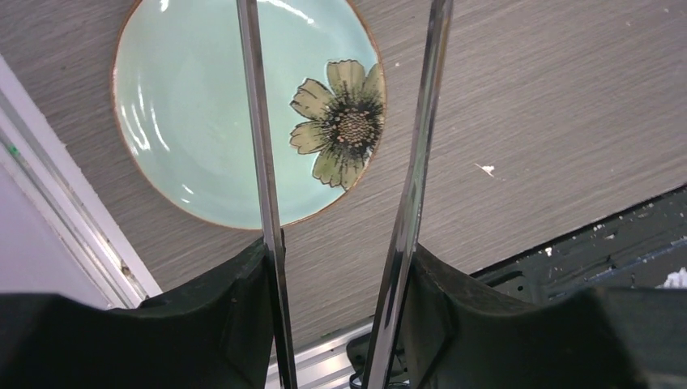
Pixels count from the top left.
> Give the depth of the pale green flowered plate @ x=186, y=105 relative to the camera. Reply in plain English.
The distance between the lens and the pale green flowered plate @ x=186, y=105 is 266 mm.
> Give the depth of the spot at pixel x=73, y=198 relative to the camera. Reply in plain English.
The distance between the lens and the spot at pixel x=73, y=198 is 295 mm.
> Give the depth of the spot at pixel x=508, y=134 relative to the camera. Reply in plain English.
The distance between the lens and the spot at pixel x=508, y=134 is 315 mm.
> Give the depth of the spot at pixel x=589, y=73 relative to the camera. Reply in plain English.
The distance between the lens and the spot at pixel x=589, y=73 is 306 mm.
